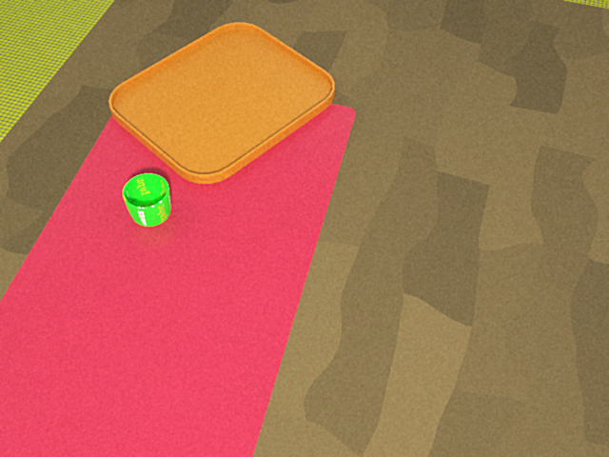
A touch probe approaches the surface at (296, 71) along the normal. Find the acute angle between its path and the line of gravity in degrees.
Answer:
0 degrees
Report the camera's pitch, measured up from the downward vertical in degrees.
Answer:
37 degrees
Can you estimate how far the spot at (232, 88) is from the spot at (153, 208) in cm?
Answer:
17 cm
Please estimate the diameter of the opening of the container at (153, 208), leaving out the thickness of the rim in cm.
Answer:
3 cm
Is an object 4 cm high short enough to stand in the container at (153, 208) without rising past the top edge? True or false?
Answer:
false
